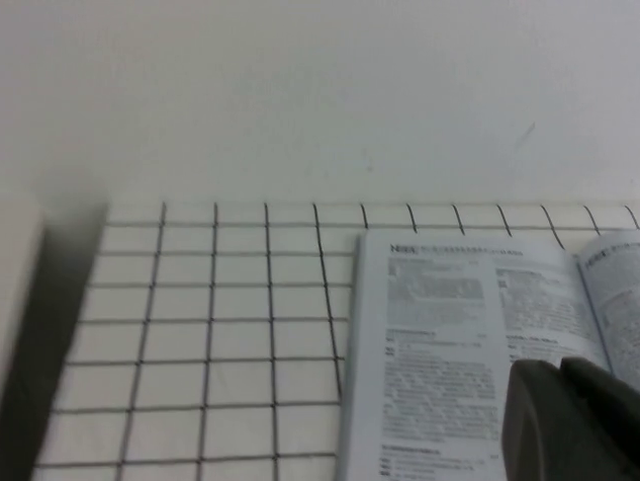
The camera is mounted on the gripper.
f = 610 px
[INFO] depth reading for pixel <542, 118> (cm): 61.2
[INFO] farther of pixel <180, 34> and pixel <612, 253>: pixel <612, 253>
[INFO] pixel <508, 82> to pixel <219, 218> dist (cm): 30.7
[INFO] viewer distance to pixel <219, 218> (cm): 62.1
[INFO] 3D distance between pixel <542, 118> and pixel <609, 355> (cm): 23.6
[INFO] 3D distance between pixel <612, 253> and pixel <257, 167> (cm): 35.9
